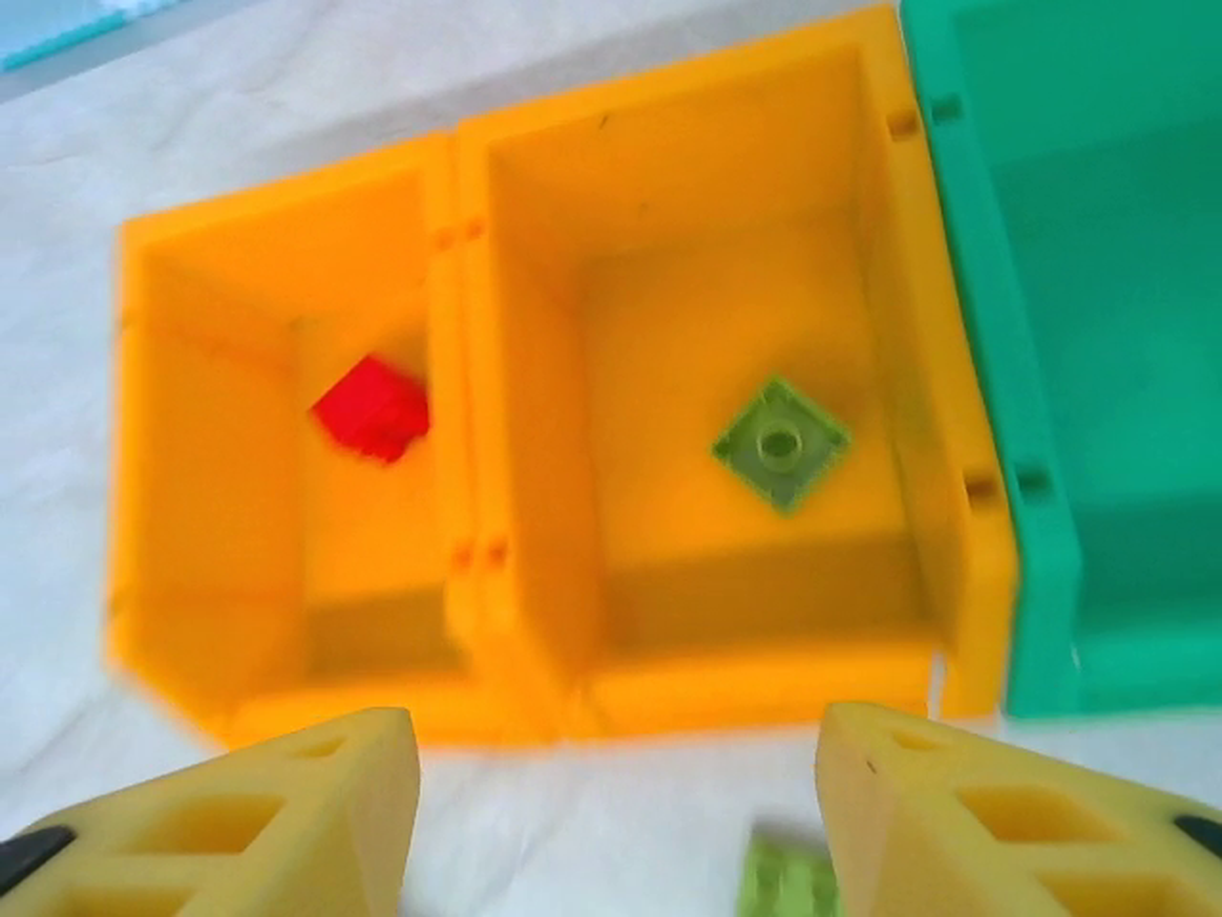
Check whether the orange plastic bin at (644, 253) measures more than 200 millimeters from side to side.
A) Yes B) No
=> B
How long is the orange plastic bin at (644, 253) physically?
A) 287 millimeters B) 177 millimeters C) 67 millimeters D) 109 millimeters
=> B
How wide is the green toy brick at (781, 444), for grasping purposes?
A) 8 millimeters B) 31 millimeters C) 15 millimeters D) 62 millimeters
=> B
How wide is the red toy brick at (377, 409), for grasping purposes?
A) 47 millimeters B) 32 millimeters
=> B
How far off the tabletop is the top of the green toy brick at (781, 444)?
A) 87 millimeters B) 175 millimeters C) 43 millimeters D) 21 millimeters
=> D
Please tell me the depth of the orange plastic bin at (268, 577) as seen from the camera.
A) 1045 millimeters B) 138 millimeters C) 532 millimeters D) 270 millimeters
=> D
